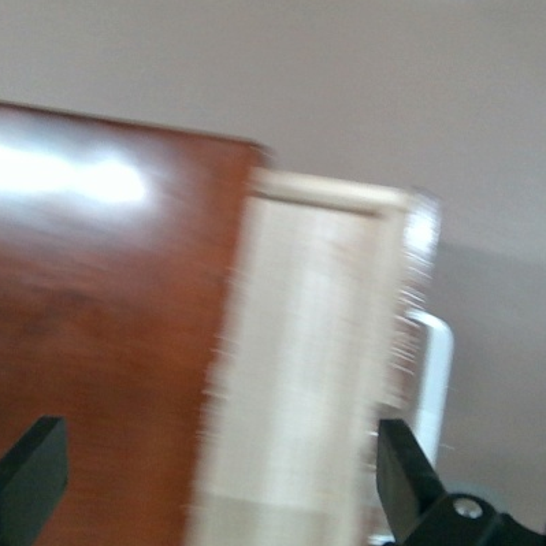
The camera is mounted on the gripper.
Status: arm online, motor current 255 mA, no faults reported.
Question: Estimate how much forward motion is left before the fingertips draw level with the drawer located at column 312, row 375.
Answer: 237 mm.

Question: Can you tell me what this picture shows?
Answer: A blurry view of a reddish-brown wooden cabinet with a pale wooden drawer pulled open, seen between two dark gripper fingers.

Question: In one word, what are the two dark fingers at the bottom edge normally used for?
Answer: Gripping

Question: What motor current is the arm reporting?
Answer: The arm is reporting a motor current of 255 mA.

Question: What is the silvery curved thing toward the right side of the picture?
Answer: A metal handle

